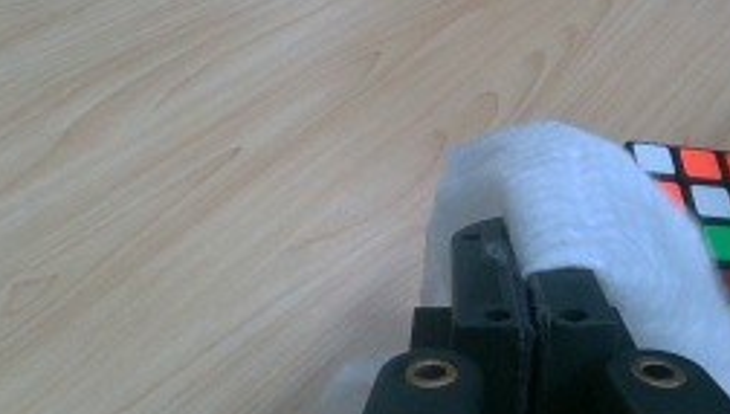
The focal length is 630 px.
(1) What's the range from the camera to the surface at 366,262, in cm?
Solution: 25.9
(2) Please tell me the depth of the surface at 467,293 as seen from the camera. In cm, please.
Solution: 8.6
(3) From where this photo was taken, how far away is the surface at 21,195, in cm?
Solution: 27.8
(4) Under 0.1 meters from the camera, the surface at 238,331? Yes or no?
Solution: No
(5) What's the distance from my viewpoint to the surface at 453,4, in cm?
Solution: 37.9
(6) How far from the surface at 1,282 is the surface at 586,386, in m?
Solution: 0.240
